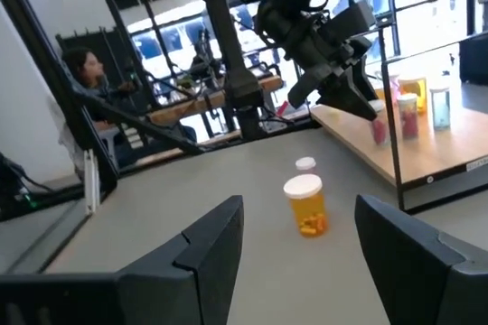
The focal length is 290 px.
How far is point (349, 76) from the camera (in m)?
0.373
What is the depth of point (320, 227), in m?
0.351
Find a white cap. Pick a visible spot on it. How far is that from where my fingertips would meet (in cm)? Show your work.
Where the fingertips would meet: at (304, 212), depth ≈ 10.9 cm
White cap: at (303, 185), depth ≈ 34.3 cm
Forward = object depth - fingertip depth = 34.3 - 10.9 = 23.4 cm
Right of the fingertips ≈ 2.2 cm
Down from the fingertips ≈ 0.9 cm
Straight-line distance = sqrt(forward^2 + right^2 + down^2) = sqrt(23.4^2 + 2.2^2 + 0.9^2) = 23.5 cm
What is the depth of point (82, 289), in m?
0.033
